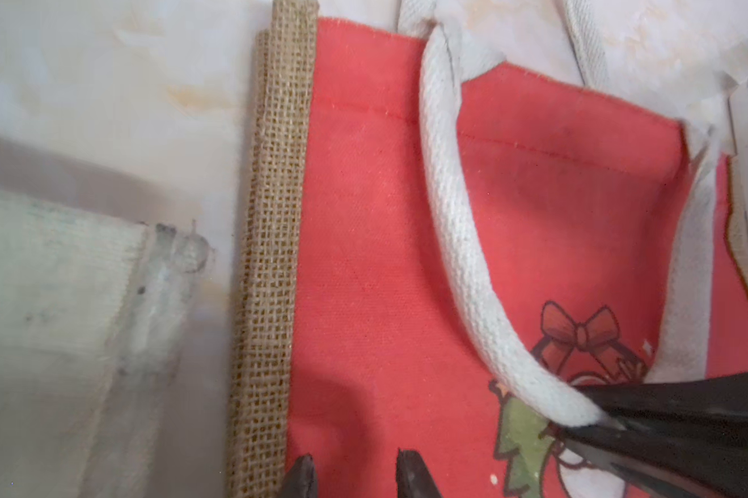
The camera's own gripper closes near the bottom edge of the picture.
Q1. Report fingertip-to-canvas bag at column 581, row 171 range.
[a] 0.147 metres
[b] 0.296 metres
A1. a

